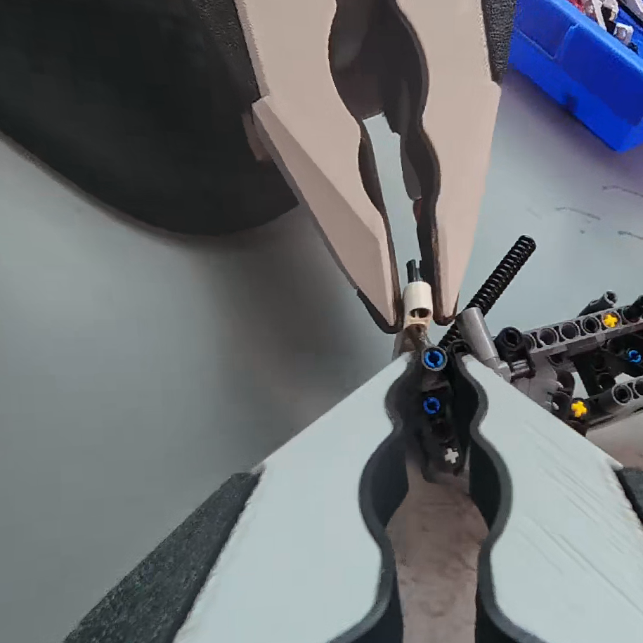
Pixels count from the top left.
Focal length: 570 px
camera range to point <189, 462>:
189mm
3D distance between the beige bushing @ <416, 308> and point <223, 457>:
85mm
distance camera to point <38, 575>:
163mm
